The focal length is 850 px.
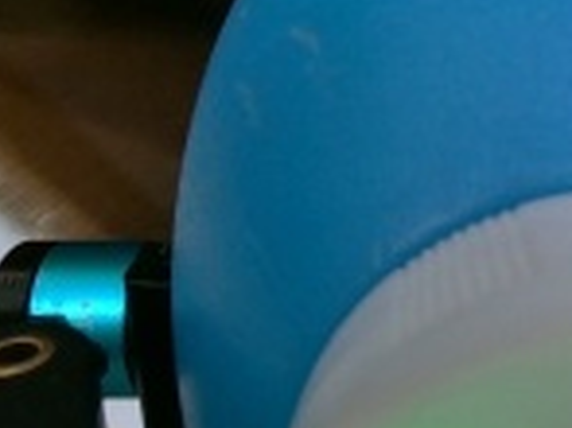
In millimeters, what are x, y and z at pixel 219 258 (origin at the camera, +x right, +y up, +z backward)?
(-6, -5, -90)

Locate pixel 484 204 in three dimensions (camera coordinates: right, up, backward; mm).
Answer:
(18, 1, -76)

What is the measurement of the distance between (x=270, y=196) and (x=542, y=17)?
32 mm

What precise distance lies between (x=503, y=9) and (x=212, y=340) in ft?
0.147

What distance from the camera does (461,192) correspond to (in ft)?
0.252

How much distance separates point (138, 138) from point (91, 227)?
0.130 feet

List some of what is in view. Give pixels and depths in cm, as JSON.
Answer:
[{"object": "bottle", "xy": [558, 107], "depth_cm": 7.6}]

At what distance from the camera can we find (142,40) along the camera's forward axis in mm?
194

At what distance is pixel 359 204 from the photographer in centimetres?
8.1

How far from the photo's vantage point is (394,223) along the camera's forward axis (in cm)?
7.9

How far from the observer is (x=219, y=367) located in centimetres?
9.0

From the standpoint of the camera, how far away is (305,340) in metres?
0.083

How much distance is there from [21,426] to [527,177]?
2.00 inches

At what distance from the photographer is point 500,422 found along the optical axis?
0.055 meters

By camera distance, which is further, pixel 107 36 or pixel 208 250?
pixel 107 36

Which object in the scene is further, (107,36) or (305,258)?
(107,36)

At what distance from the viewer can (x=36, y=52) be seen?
143 mm
